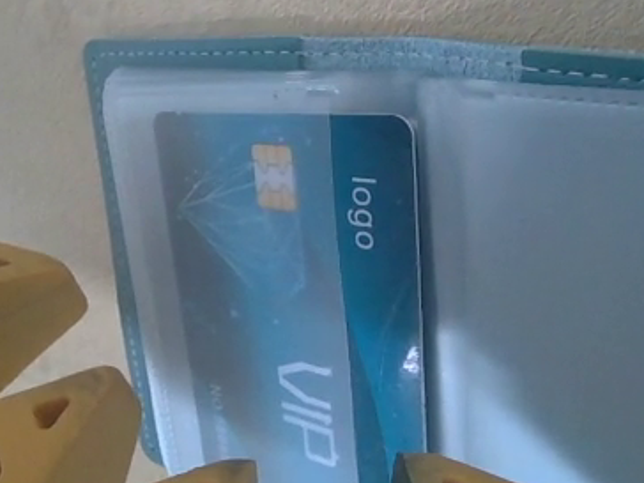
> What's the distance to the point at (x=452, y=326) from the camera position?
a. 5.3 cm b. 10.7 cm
b
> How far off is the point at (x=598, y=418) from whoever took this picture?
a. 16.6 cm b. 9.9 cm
b
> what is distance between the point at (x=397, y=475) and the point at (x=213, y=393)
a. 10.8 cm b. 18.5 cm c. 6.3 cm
c
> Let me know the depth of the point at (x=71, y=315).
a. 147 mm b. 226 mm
a
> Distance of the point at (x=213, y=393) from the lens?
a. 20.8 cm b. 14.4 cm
b
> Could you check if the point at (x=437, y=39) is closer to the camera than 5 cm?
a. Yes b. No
b
